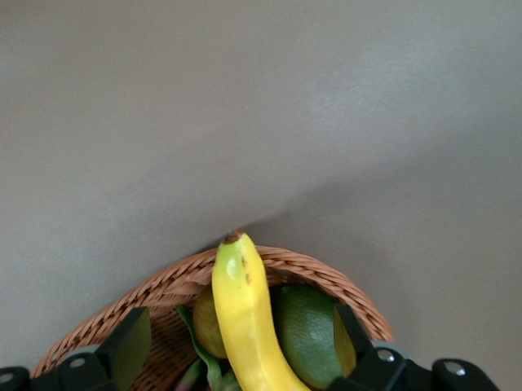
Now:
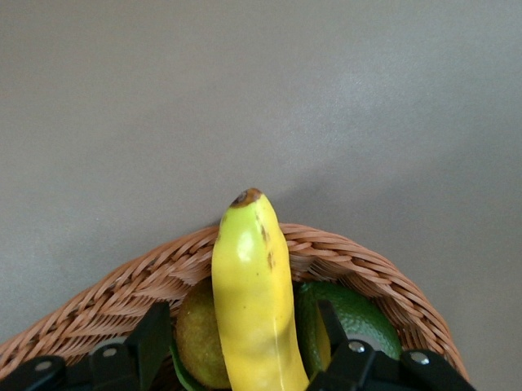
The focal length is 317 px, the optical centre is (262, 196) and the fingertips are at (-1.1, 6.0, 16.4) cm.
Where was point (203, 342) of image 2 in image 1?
[211, 327]
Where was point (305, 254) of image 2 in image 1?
[281, 268]
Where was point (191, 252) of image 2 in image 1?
[201, 265]
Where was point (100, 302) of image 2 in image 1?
[142, 298]
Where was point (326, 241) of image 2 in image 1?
[296, 260]
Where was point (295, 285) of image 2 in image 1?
[277, 288]
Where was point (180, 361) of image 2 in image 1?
[196, 338]
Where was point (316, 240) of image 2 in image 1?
[288, 259]
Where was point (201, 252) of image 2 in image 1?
[208, 266]
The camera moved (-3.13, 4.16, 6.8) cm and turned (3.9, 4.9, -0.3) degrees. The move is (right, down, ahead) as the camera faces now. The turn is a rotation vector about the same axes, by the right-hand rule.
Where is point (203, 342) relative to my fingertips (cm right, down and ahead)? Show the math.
Same point in image 1: (211, 327)
Lens distortion: small
Without the rotation = (211, 327) rotated by (-3.9, -4.9, 0.3) degrees = (180, 355)
Shift in x = 180 - 203 = -23 px
Pixels from centre = 180 - 262 = -82 px
Depth = (focal length * move right - pixels from centre * move ahead) / shift = (317 * (-3.13) - (-82) * 6.8) / (-23) = (-992.21 - (-557.6)) / (-23) = -434.61 / (-23) = 18.9 cm
Right of the camera = (x - centre x) * depth / focal length = (203 - 262) * 18.9 / 317 = -3.5 cm
Down from the camera = (y - centre y) * depth / focal length = (342 - 196) * 18.9 / 317 = 8.7 cm
From the fingertips = (right, down, depth) - fingertips = (-3.5, 8.7, 18.9) - (-1.1, 6.0, 16.4) = (-2.4, 2.7, 2.5) cm
Between the fingers? no
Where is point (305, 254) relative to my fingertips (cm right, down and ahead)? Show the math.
Same point in image 1: (281, 268)
Lens distortion: small
Without the rotation = (281, 268) rotated by (-3.9, -4.9, 0.3) degrees = (254, 291)
Shift in x = 254 - 305 = -51 px
Pixels from centre = 254 - 262 = -8 px
Depth = (focal length * move right - pixels from centre * move ahead) / shift = (317 * (-3.13) - (-8) * 6.8) / (-51) = (-992.21 - (-54.4)) / (-51) = -937.81 / (-51) = 18.4 cm
Right of the camera = (x - centre x) * depth / focal length = (305 - 262) * 18.4 / 317 = 2.5 cm
Down from the camera = (y - centre y) * depth / focal length = (254 - 196) * 18.4 / 317 = 3.4 cm
From the fingertips = (right, down, depth) - fingertips = (2.5, 3.4, 18.4) - (-1.1, 6.0, 16.4) = (3.6, -2.6, 2.0) cm
Between the fingers? no
